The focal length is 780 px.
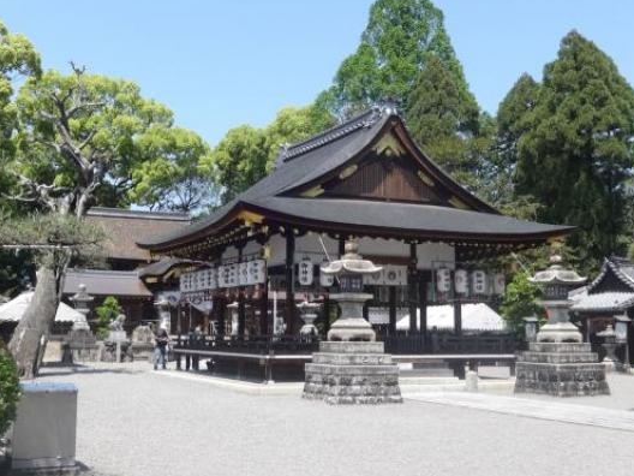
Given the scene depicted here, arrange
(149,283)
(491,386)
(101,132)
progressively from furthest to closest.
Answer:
(101,132) → (149,283) → (491,386)

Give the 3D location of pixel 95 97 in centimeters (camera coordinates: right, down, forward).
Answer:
(-1327, -838, 4663)

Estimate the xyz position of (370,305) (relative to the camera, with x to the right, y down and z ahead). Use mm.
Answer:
(1896, 2407, 27466)

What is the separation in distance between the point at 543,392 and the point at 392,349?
4.66 meters

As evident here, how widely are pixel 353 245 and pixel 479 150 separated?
29798 mm

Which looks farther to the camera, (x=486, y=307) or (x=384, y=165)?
(x=486, y=307)

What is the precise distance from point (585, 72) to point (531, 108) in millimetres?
4853

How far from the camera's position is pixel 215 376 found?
23045mm

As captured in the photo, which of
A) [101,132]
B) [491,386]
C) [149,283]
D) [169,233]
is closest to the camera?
[491,386]

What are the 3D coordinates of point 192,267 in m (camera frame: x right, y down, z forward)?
(-4.77, 1.13, 29.79)

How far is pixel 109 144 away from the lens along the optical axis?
46.9 m

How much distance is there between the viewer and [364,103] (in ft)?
173

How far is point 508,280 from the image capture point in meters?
37.1

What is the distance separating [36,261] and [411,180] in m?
11.6

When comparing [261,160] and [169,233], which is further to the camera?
[261,160]

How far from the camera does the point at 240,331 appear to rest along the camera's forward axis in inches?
1005

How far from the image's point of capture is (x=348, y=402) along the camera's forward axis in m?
15.8

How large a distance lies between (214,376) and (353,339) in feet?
25.6

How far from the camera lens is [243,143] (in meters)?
53.4

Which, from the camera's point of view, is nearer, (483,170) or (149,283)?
(149,283)

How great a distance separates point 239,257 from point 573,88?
25.9m

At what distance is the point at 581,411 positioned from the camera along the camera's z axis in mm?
14196

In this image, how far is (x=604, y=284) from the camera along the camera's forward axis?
3390 centimetres
